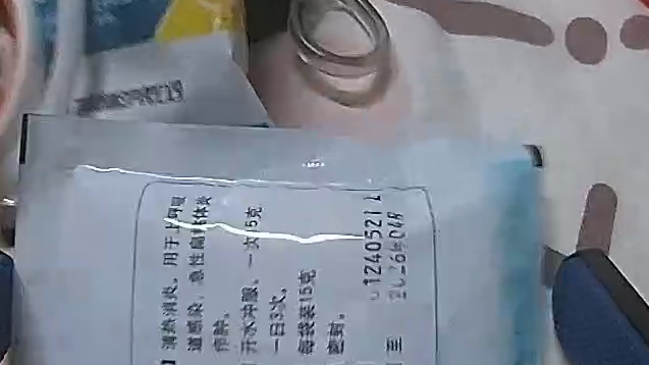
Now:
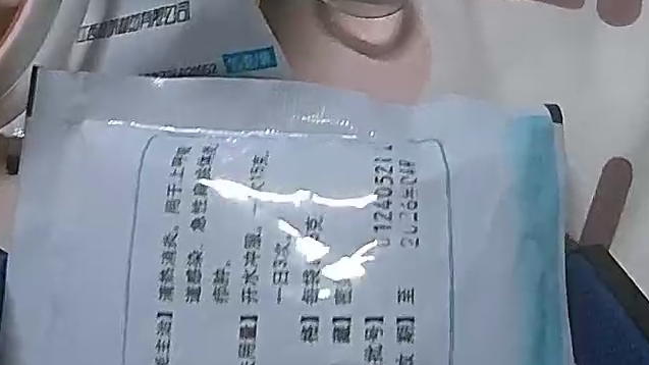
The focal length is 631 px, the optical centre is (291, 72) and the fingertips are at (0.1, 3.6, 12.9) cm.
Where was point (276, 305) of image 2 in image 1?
[274, 355]
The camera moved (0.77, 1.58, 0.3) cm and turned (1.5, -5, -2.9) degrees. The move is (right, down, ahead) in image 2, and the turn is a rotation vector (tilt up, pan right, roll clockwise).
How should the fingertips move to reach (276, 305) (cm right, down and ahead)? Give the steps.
In image 1: (274, 355)
Lens distortion: too large to triangulate
Depth ≈ 8.5 cm
Right of the camera ≈ -0.2 cm
Down from the camera ≈ 3.3 cm
Offset = (right, down, depth) − fingertips = (-0.2, 3.3, 8.5) − (0.1, 3.6, 12.9) = (-0.3, -0.3, -4.4) cm
Would closing now pinch that exact spot? maybe
